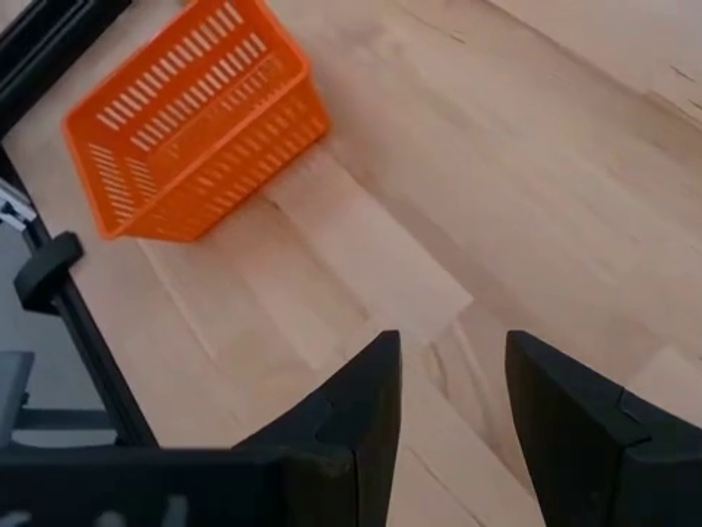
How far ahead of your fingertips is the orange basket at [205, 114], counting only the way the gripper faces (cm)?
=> 26.3cm
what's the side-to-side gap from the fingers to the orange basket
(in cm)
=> left by 16.3cm
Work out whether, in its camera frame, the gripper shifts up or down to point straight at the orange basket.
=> up
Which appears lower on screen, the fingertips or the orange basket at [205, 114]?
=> the fingertips
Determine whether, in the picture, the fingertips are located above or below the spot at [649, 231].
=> below
